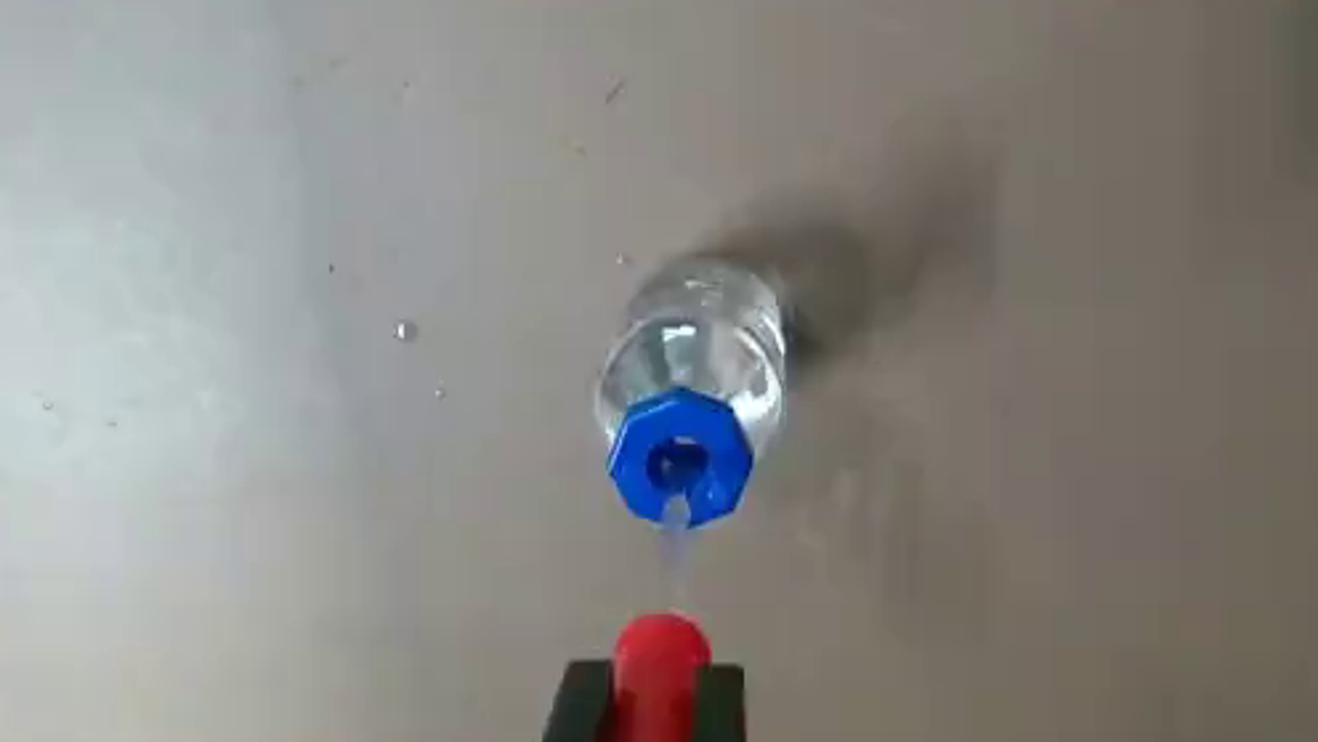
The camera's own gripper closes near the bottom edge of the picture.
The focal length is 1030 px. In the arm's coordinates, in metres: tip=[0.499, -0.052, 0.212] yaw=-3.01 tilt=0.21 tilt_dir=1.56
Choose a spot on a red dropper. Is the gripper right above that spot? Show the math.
Red dropper: at (652, 722)
Going straight down, the gripper lands at: (659, 713)
Offset right in the picture ≈ 0.000 m
Offset up in the picture ≈ 0.009 m
Picture right, in the arm's axes = (cos(yaw), sin(yaw)) = (cos(-3.01), sin(-3.01)) = (-0.991, -0.131)
Picture up, in the arm's axes = (-sin(yaw), cos(yaw)) = (0.131, -0.991)
Move = offset right × picture right + offset up × picture up = 0.000 × (-0.991, -0.131) + 0.009 × (0.131, -0.991) = (0.001, -0.009) m
New position = tip + move = (0.499, -0.052) + (0.001, -0.009) = (0.500, -0.061) m
Length of the move = √(0.001² + (-0.009)²) = 0.009 m
Lined up (within 0.02 m)? 0.009 < 0.02, so yes
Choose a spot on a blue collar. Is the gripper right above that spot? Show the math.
Blue collar: at (676, 461)
Going straight down, the gripper lands at: (659, 713)
Offset right in the picture ≈ -0.005 m
Offset up in the picture ≈ -0.009 m (measured parallel to the ground, though from here the point appears above the landing spot)
Picture right, in the arm's axes = (cos(yaw), sin(yaw)) = (cos(-3.01), sin(-3.01)) = (-0.991, -0.131)
Picture up, in the arm's axes = (-sin(yaw), cos(yaw)) = (0.131, -0.991)
Move = offset right × picture right + offset up × picture up = -0.005 × (-0.991, -0.131) + (-0.009) × (0.131, -0.991) = (0.004, 0.010) m
New position = tip + move = (0.499, -0.052) + (0.004, 0.010) = (0.503, -0.042) m
Length of the move = √(0.004² + 0.010²) = 0.011 m
Lined up (within 0.02 m)? 0.011 < 0.02, so yes
